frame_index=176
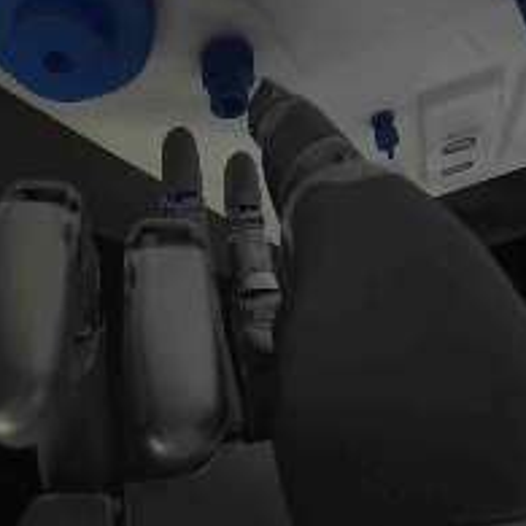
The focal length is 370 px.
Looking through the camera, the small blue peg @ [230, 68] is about 132 mm away.
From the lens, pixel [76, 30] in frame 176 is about 92 mm away.
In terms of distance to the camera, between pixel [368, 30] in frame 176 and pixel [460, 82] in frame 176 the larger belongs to pixel [460, 82] in frame 176.
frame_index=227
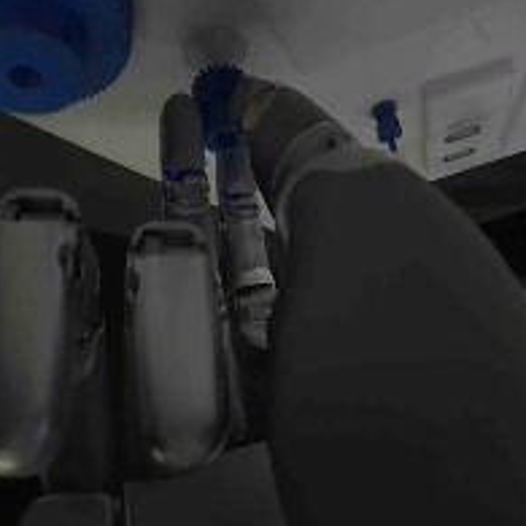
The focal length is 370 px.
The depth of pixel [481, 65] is 149 mm.
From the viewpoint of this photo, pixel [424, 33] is 128 mm away.
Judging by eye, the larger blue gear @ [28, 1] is 72 mm from the camera.
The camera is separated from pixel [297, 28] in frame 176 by 115 mm.
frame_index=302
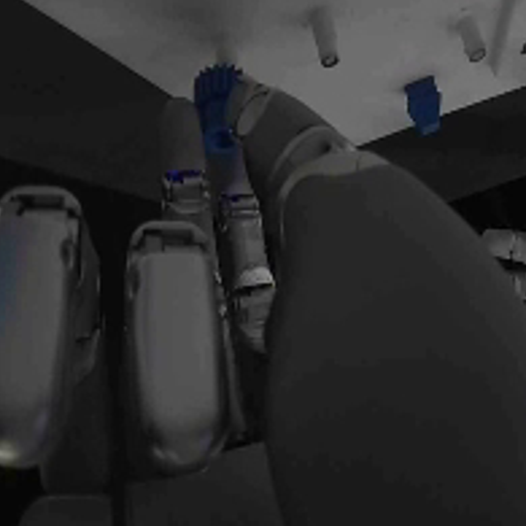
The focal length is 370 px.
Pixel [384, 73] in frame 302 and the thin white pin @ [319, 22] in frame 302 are 67 mm apart.
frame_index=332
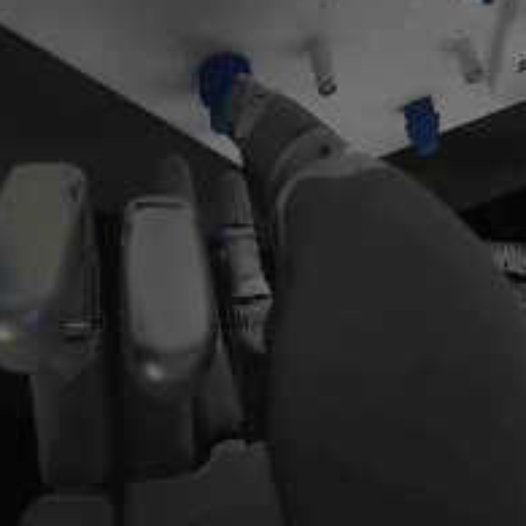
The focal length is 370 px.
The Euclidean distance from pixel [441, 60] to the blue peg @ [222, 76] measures 113 mm.
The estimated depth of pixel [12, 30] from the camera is 95 mm.
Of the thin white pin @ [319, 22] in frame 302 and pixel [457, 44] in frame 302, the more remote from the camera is pixel [457, 44] in frame 302.
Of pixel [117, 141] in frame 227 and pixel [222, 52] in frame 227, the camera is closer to pixel [222, 52] in frame 227.
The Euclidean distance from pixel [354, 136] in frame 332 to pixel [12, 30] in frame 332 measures 192 mm.
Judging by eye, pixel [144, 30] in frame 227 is 109 mm from the camera.
